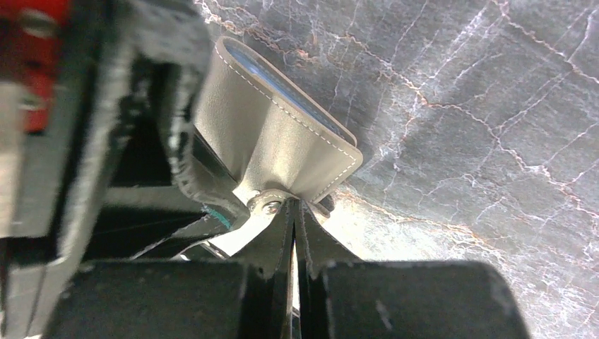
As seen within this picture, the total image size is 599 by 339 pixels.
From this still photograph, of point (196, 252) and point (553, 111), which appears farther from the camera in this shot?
point (196, 252)

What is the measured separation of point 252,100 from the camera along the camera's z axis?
0.423 ft

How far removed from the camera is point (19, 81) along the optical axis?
3.3 centimetres

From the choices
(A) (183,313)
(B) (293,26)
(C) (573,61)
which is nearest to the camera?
(A) (183,313)

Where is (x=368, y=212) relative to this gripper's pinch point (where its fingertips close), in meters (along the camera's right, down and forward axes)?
(0.036, 0.004, 0.001)

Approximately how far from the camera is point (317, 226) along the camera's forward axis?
0.348 feet

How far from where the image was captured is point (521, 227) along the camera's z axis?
0.125 meters

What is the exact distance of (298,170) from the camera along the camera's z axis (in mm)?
139

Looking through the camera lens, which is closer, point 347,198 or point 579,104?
point 579,104

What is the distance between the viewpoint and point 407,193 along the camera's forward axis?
0.452ft

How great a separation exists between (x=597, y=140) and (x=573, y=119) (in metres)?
0.011

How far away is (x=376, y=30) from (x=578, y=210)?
0.102 m

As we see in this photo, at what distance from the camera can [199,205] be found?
0.335ft

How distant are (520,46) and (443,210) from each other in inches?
2.70

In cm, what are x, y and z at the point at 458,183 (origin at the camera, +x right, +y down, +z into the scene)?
(6.7, 0.5, 12.7)

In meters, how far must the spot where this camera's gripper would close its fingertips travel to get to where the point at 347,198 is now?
0.026

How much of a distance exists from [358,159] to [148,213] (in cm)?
8.2

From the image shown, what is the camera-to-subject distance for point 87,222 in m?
0.052

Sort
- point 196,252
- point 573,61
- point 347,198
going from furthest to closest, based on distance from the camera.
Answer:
point 196,252 > point 347,198 > point 573,61

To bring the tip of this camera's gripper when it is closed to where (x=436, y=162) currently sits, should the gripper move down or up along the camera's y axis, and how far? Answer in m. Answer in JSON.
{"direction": "up", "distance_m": 0.021}

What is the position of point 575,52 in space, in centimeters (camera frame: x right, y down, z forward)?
(8.7, -3.7, 9.5)

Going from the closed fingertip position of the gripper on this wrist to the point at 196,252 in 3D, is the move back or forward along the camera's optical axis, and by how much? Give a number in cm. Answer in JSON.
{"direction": "forward", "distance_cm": 5.3}

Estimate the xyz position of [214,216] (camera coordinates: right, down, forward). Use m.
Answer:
(-0.032, 0.017, 0.116)

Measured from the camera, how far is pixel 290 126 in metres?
0.129

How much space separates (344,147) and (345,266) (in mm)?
97

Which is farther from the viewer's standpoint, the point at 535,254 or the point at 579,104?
the point at 535,254

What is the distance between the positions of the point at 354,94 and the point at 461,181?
57 millimetres
